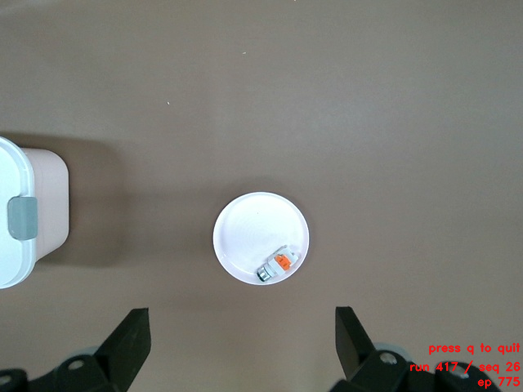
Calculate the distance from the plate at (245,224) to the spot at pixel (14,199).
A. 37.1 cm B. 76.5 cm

A

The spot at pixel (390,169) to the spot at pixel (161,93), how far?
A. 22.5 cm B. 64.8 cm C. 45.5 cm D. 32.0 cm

C

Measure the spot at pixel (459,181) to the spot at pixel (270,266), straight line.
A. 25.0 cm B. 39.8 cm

B

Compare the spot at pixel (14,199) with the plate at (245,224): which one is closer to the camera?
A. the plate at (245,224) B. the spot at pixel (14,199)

B

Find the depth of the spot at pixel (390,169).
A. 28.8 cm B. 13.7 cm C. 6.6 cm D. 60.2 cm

D

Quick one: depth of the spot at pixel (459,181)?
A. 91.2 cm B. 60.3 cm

B

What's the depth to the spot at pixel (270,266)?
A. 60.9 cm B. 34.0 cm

A

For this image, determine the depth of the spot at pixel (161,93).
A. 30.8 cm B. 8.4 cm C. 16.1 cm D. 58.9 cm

D

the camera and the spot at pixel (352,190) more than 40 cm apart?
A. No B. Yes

B

